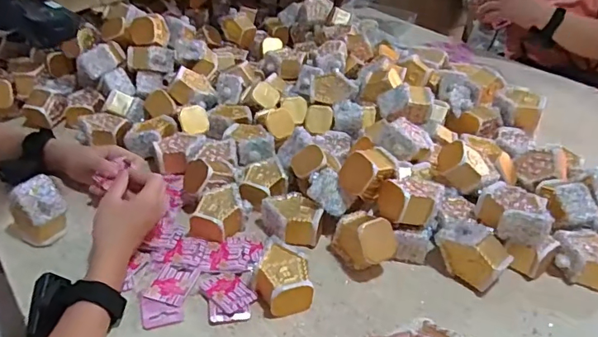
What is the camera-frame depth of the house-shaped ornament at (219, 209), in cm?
64.7
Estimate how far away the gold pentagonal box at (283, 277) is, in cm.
55.9
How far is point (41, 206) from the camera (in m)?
0.588
